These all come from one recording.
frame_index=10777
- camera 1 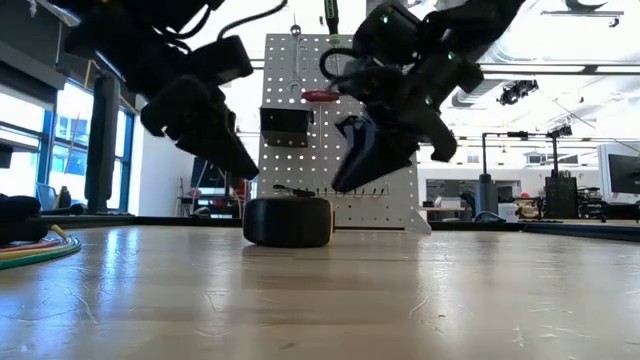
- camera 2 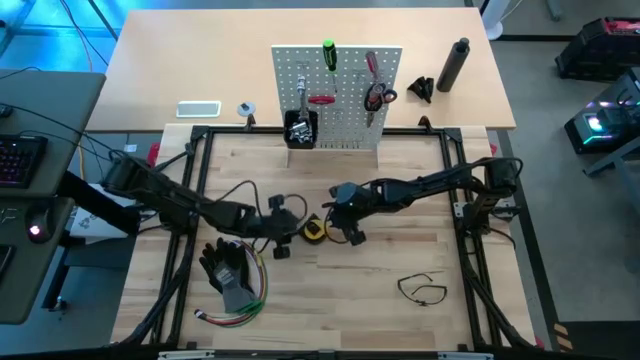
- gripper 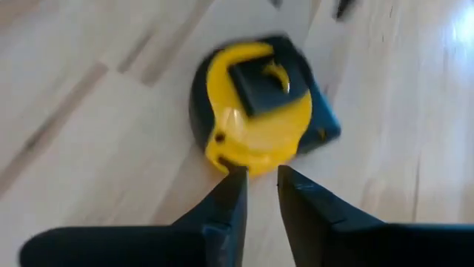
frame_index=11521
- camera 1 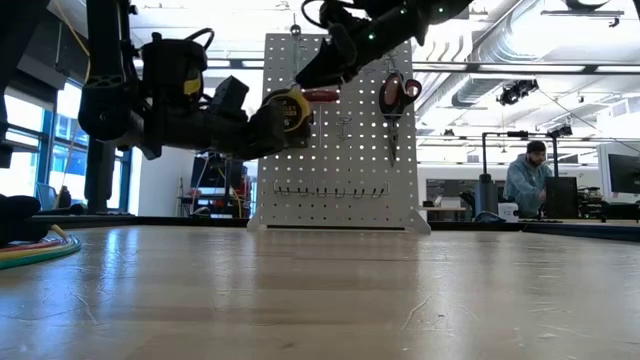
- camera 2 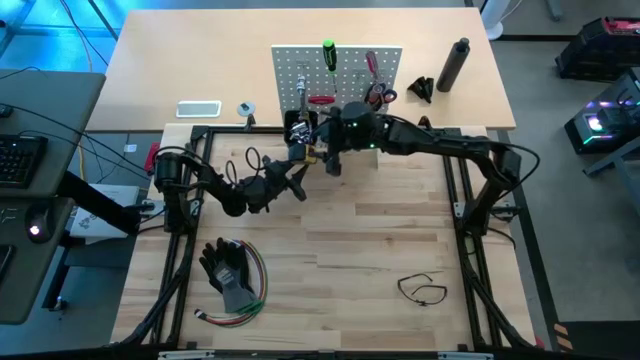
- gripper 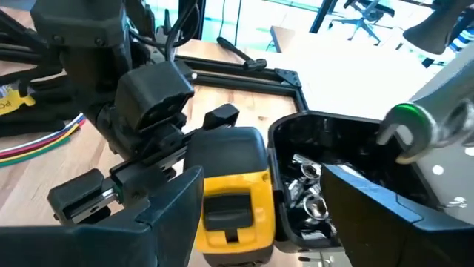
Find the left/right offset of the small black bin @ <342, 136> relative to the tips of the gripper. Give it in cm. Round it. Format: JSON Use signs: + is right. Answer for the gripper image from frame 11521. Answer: {"right_cm": 8}
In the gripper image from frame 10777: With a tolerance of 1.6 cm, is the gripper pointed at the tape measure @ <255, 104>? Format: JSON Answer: {"answer": false}
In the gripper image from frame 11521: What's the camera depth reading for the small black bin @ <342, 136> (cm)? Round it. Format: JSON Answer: {"answer_cm": 20}
